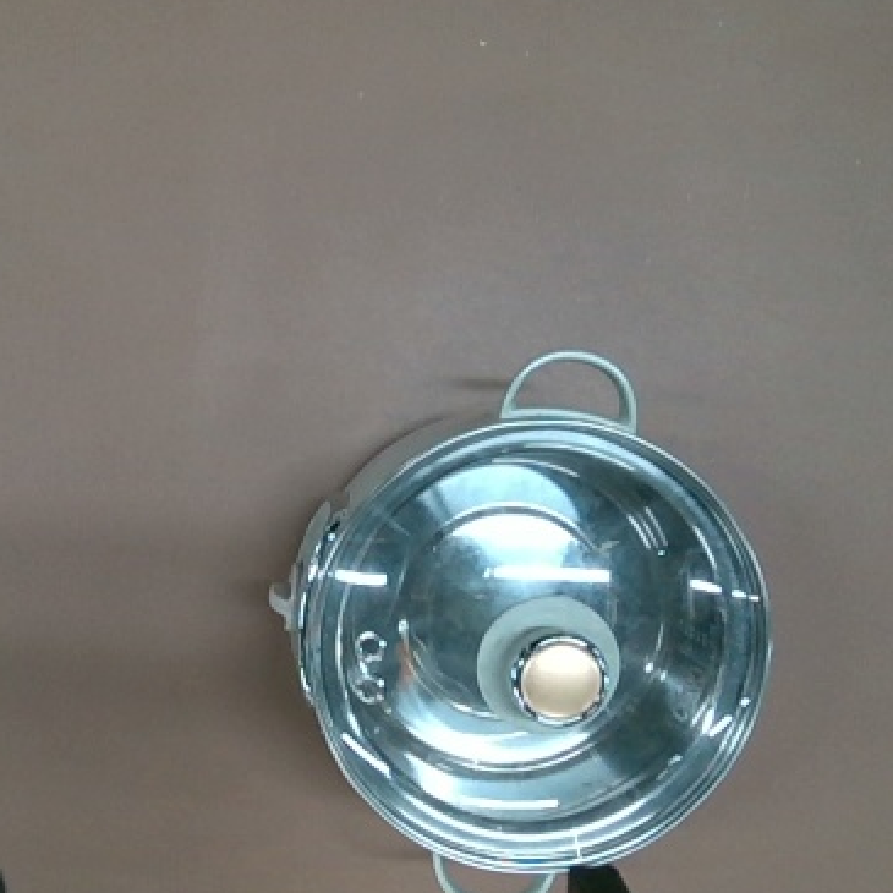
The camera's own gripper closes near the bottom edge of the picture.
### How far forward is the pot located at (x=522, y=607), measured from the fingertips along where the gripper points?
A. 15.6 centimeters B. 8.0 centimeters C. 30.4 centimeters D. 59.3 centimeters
C

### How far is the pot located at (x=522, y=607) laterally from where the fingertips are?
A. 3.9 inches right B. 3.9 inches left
A

